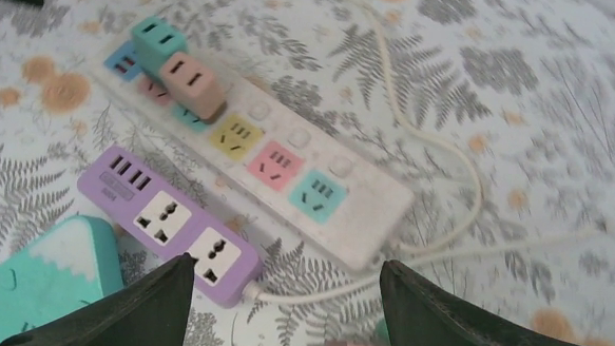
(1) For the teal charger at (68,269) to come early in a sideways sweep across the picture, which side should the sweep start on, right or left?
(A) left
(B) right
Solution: A
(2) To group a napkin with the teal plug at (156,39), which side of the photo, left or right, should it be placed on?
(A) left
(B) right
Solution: A
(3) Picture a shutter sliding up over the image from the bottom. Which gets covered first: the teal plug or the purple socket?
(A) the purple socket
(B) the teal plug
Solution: A
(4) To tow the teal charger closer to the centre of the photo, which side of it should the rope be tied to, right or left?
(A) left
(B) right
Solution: B
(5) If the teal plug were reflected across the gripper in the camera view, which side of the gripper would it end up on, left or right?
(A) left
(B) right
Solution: B
